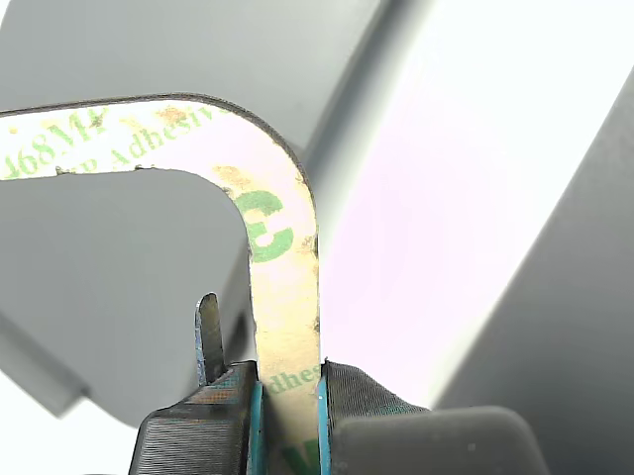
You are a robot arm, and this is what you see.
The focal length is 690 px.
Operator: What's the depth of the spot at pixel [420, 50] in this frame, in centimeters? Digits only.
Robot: 23.6
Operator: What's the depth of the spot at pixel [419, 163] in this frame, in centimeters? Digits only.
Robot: 25.0
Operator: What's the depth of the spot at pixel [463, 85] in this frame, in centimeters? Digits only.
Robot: 23.7
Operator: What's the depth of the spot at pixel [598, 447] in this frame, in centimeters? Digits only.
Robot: 25.8
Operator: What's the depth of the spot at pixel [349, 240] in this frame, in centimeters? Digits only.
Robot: 26.6
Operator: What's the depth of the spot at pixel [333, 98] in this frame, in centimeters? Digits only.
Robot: 24.4
